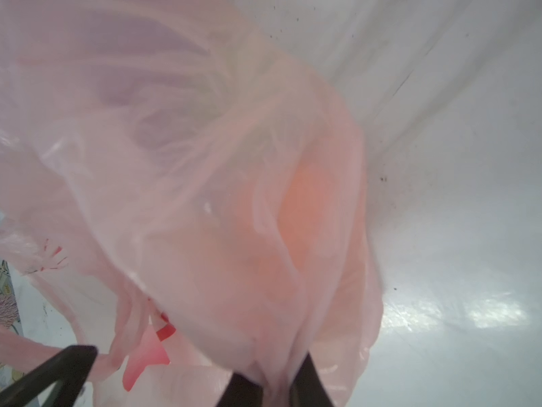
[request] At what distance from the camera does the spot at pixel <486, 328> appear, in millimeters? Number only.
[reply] 132
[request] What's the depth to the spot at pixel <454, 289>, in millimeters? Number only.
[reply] 136
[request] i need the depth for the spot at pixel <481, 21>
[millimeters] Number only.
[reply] 115
